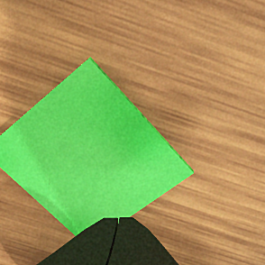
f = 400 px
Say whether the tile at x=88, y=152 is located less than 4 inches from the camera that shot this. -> no
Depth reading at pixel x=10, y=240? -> 7.3 inches
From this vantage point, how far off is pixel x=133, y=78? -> 5.7 inches
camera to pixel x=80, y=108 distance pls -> 5.9 inches
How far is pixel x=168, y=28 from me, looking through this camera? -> 5.4 inches
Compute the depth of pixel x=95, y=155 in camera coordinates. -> 6.2 inches
